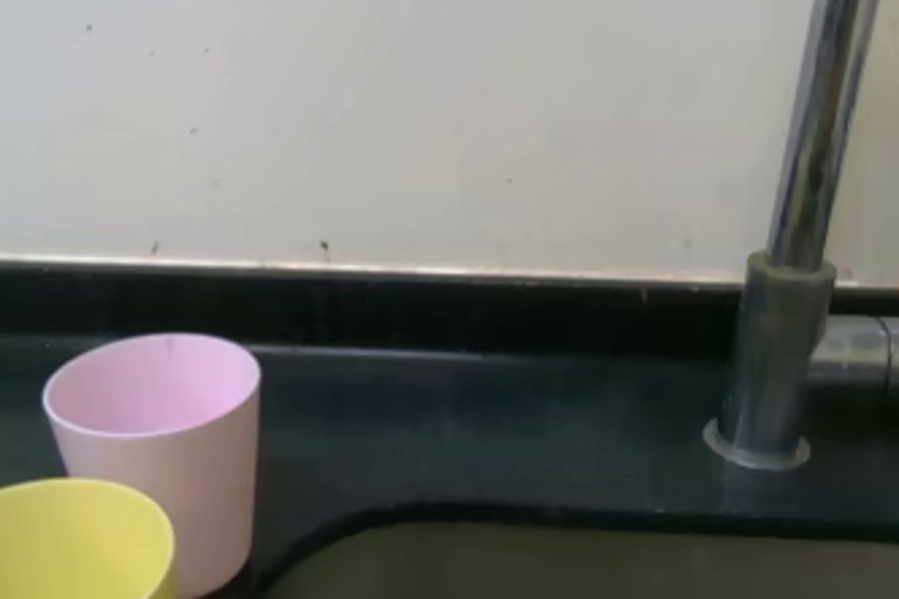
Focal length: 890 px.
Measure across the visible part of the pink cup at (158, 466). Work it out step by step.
Real size ~ 6.4 cm
Edge pixels: (66, 466), (255, 466)
Size in pixels = 255 - 66 = 189 px
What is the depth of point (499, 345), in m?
0.504
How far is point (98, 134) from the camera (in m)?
0.488
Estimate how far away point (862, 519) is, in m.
0.375
